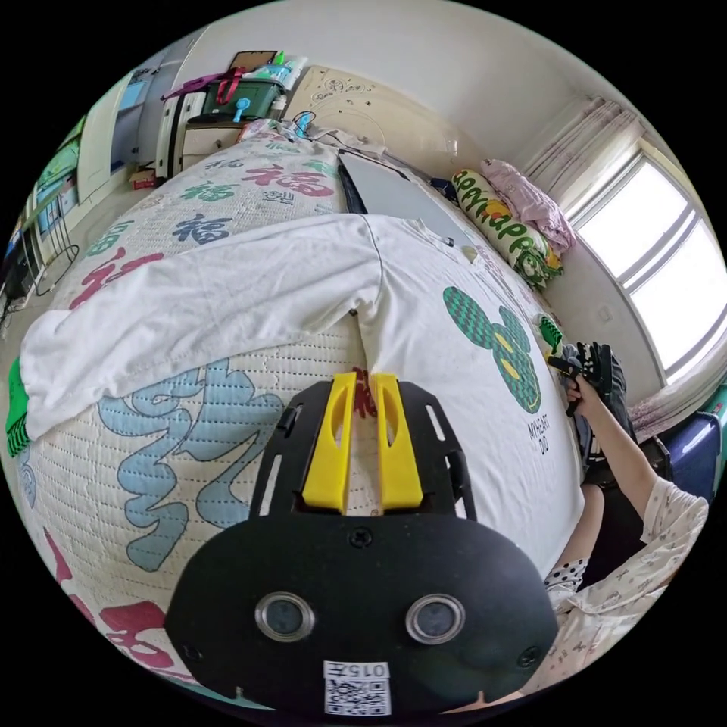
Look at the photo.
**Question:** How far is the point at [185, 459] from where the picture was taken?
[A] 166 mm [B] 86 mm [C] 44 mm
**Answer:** A

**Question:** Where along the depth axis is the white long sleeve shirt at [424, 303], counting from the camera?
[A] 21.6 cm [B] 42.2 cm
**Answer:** B

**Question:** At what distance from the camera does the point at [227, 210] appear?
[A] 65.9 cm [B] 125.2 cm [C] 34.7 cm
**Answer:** C

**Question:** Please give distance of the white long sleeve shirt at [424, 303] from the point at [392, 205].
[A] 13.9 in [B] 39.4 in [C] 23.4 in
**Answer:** C

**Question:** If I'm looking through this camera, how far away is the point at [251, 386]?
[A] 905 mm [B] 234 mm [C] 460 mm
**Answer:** B

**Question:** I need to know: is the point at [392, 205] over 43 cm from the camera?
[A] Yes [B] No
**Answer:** A

